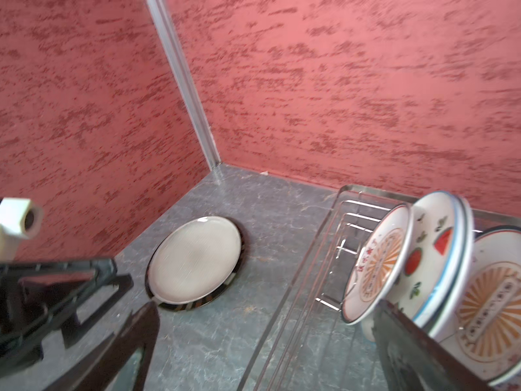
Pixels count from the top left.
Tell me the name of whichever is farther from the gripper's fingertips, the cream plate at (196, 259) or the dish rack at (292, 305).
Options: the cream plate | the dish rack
the cream plate
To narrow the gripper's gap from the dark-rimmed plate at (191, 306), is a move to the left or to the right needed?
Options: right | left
left
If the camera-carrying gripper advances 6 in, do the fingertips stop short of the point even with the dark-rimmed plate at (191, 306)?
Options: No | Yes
Yes
